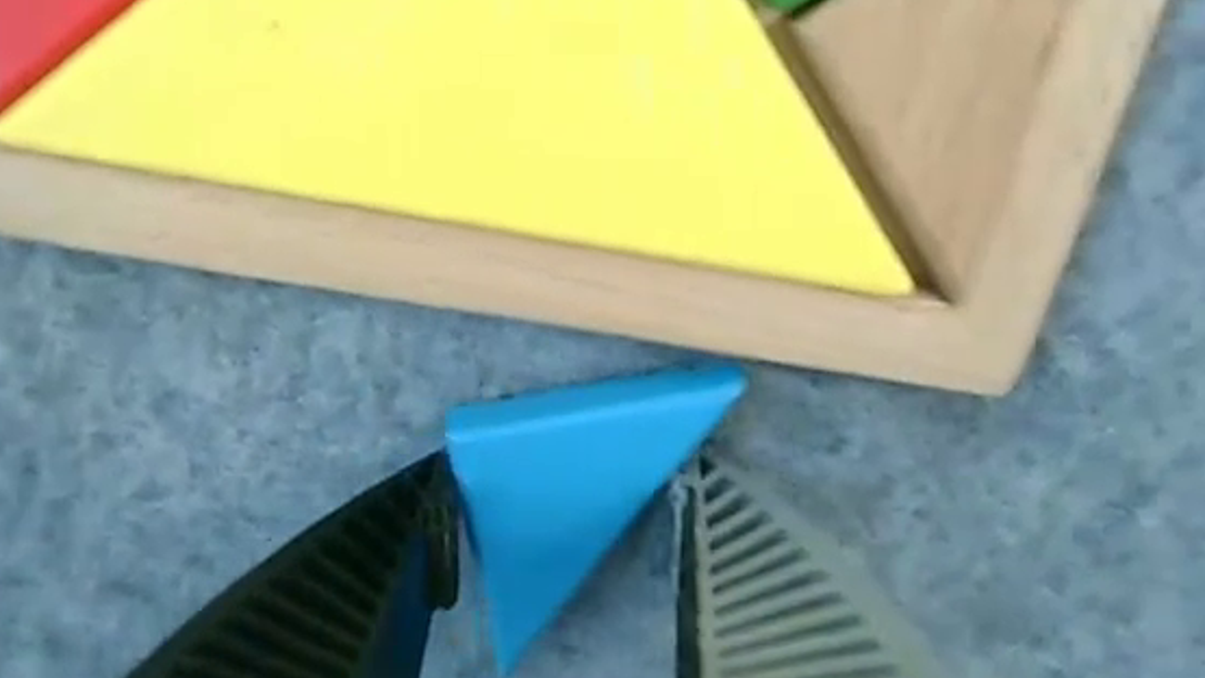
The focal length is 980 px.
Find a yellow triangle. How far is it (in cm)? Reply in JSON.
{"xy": [474, 61], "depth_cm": 8.6}
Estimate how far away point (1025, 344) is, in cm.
9.8
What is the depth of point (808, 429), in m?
0.11
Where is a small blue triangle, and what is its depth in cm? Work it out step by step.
Position in the image: (569, 453)
Edges: (481, 402), (629, 527)
Span in the image = √((629 − 481)² + (527 − 402)²) = 194 px
Real span ≈ 2.2 cm
Distance = focal length × real span / span in the image = 980 × 2.2 / 194 = 11.1 cm
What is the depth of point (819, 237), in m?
0.09
